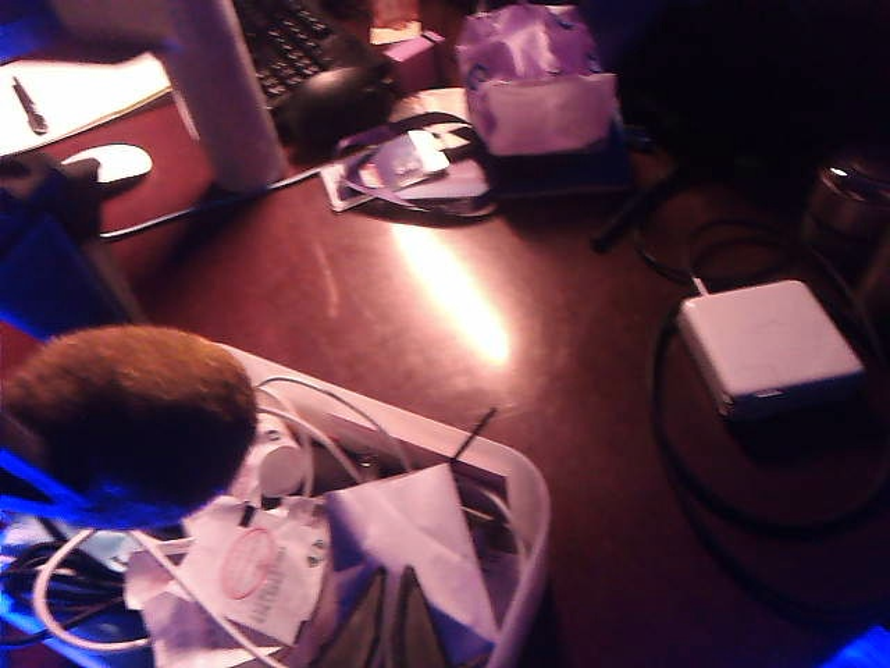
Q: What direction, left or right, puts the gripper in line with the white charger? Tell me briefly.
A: Right, I think.
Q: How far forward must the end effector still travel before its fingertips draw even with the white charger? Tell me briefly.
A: Approximately 25.3 cm.
